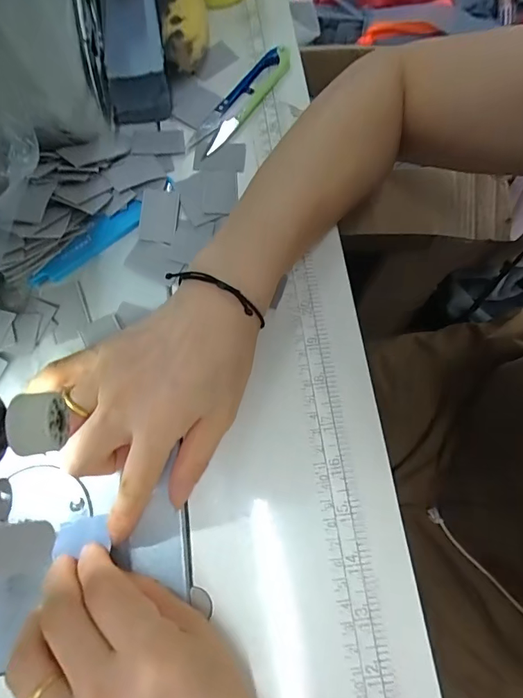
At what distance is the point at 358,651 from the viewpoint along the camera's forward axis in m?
0.215

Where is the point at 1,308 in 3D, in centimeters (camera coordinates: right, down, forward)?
(-16.9, -2.6, 26.8)

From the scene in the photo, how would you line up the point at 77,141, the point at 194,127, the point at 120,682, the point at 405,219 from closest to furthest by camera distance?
the point at 120,682
the point at 77,141
the point at 194,127
the point at 405,219

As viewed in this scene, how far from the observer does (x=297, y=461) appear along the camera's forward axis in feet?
0.806

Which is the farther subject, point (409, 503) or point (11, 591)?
point (409, 503)

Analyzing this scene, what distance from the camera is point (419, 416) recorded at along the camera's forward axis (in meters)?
0.454

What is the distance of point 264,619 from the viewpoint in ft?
0.714

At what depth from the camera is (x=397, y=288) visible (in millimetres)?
679

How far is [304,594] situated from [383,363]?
0.970 feet

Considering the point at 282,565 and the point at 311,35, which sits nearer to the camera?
the point at 282,565

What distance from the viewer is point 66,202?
0.272 meters

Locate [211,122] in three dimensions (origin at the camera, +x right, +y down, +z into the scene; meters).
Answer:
(-0.039, -0.176, 0.319)

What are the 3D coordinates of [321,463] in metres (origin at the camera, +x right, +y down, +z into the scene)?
(0.036, 0.068, 0.245)

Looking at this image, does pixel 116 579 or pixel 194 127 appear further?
pixel 194 127

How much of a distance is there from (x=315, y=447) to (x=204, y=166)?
0.718ft

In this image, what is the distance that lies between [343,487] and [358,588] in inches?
2.07

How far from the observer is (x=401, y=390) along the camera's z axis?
1.499 feet

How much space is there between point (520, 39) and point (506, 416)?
1.039 ft

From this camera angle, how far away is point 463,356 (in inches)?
17.97

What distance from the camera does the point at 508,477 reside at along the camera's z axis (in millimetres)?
390

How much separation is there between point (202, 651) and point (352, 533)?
0.096m

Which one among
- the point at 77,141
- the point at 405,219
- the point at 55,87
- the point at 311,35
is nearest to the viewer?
the point at 55,87

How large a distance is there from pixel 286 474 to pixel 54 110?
268 mm
